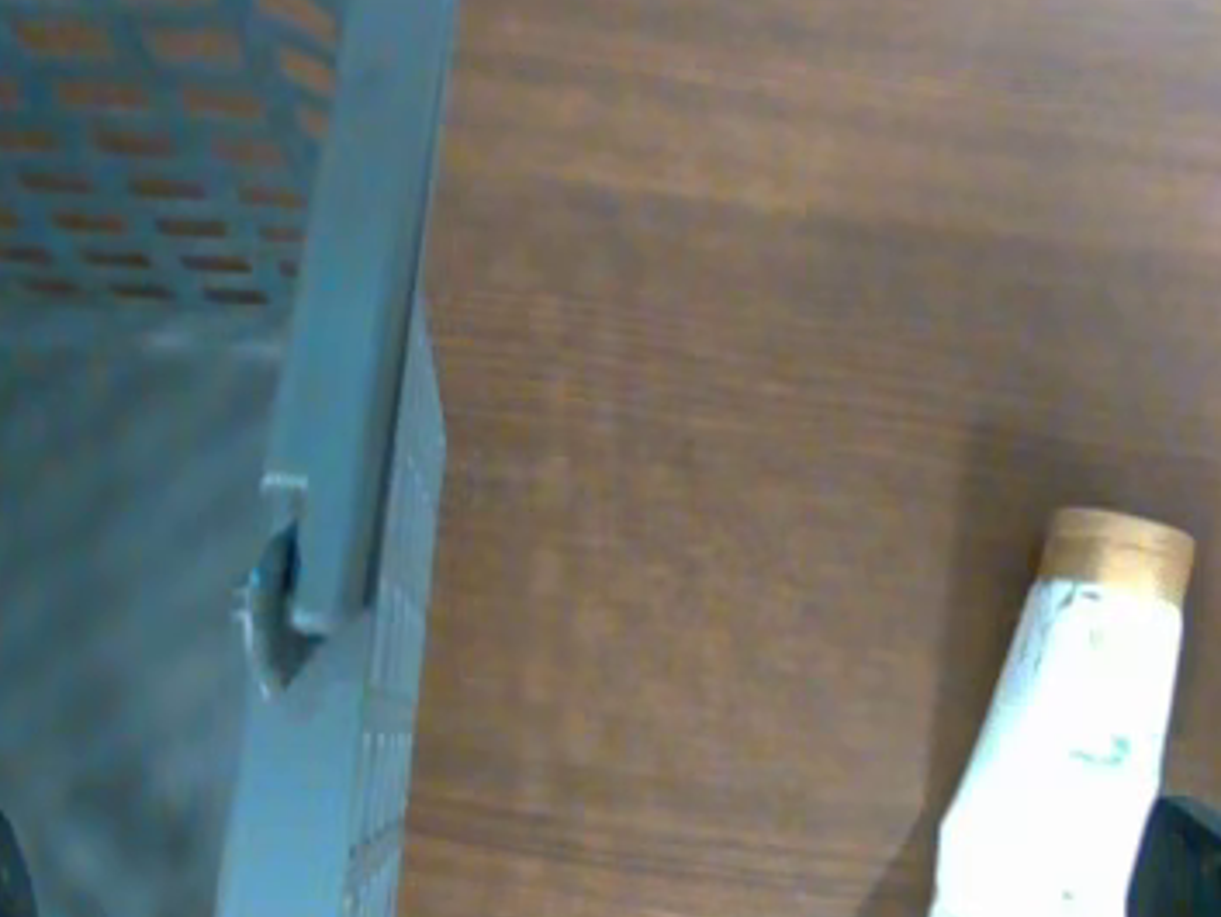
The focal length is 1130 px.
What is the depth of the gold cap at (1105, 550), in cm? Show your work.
True span ≈ 4.8 cm
Edges: (1048, 540), (1191, 567)
Span in pixels = √((1191 - 1048)² + (567 - 540)²) = 146 px
Depth = focal length × true span / span in pixels = 1130 × 4.8 / 146 = 37.2 cm
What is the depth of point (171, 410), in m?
0.416
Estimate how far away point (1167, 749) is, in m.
0.410
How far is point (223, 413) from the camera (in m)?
0.416
